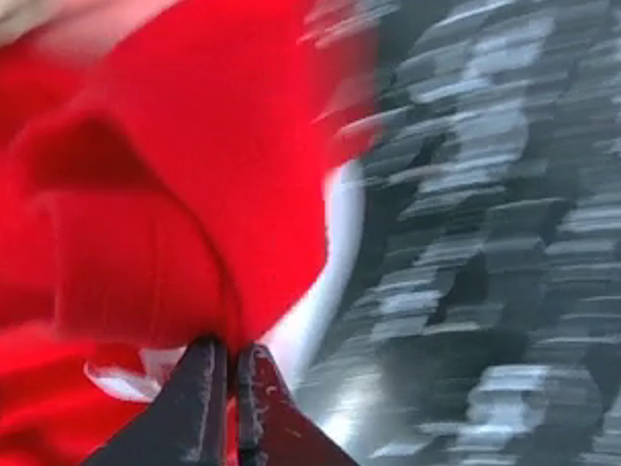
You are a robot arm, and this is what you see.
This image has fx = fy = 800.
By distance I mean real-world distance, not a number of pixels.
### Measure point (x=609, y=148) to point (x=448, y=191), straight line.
11.1 centimeters.

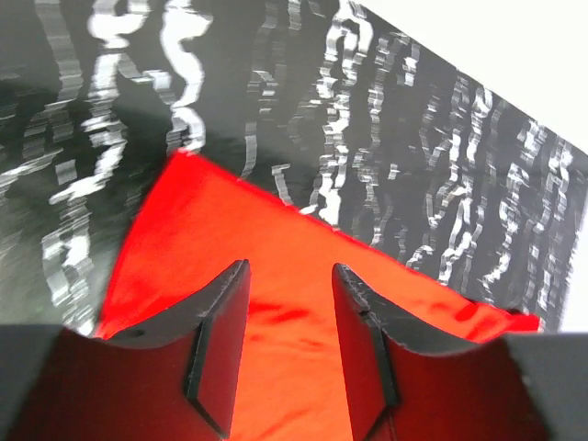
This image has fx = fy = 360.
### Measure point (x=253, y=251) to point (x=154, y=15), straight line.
17.3 centimeters.

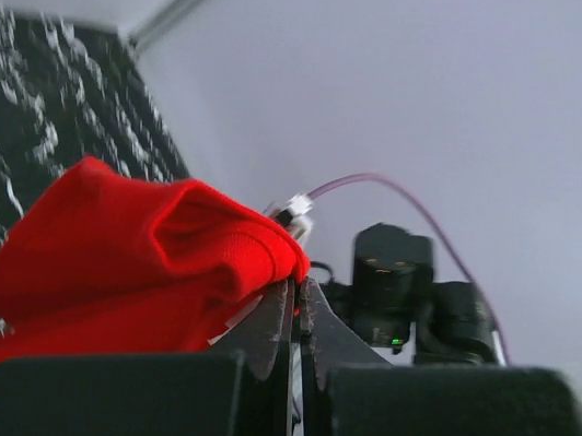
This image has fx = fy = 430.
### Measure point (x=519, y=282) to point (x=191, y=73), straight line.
74.2 centimeters.

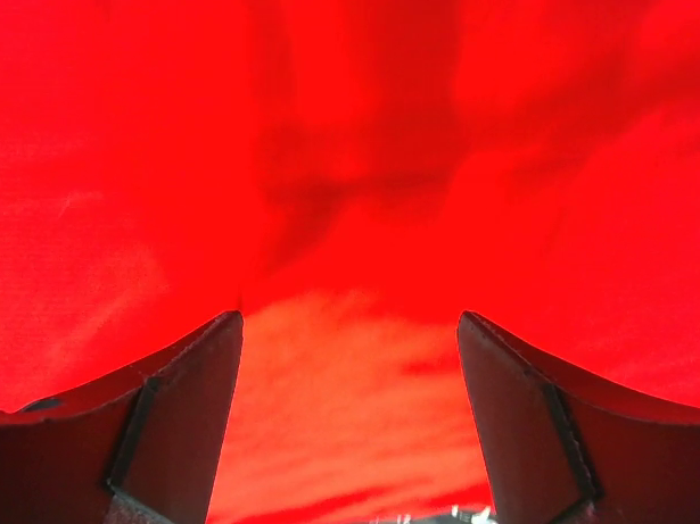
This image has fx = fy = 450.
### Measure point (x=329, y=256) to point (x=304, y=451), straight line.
13.2 centimeters.

